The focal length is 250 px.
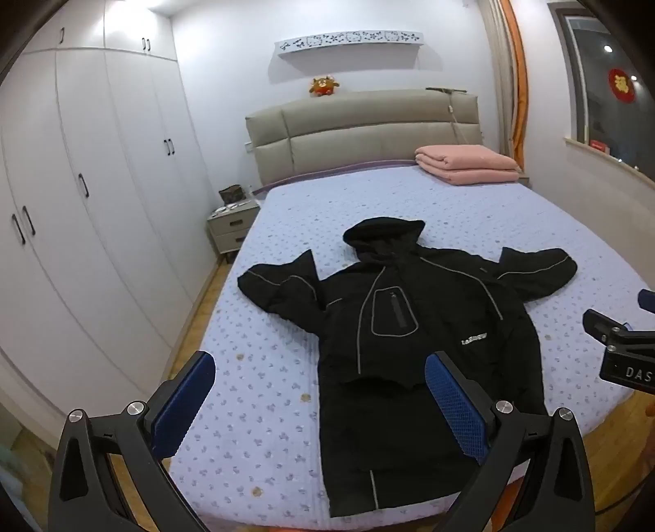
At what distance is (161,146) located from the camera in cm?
131.8

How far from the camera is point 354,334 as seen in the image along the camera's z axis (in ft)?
1.720

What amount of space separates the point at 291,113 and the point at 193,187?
0.960m

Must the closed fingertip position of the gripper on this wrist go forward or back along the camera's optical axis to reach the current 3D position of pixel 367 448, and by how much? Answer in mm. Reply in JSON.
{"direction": "forward", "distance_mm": 204}

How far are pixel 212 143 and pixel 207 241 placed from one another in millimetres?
893

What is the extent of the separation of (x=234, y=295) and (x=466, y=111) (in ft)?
7.313

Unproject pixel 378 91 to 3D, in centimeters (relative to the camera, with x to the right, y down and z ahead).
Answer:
(44.7, -147.7, 157.0)

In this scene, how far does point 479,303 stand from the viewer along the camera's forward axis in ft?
1.692

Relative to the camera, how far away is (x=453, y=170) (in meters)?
1.312

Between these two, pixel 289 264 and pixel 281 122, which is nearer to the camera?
pixel 289 264

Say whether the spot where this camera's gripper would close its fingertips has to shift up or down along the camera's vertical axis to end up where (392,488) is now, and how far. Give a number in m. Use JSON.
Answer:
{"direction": "down", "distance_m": 0.284}

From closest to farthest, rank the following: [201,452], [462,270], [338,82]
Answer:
1. [201,452]
2. [462,270]
3. [338,82]

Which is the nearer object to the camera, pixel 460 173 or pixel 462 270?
pixel 462 270

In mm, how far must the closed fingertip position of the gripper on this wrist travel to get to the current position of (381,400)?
333

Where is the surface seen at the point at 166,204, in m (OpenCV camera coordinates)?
(-1.020, -0.492, 1.395)

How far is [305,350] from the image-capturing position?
1.800 feet

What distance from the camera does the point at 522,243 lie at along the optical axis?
748mm

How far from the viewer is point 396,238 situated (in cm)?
82.7

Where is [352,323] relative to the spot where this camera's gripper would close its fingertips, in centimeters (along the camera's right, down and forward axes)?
(6.8, 6.2, 41.9)

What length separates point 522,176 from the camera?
175.3 cm

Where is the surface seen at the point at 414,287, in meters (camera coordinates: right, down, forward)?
(0.238, 0.023, 0.627)

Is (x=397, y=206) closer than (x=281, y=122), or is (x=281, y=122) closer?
(x=397, y=206)

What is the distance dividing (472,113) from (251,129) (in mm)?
1836

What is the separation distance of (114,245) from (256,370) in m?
1.000

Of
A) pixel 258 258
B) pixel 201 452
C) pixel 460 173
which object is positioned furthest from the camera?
pixel 460 173

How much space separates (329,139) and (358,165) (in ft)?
0.995

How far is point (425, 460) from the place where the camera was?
0.985 ft
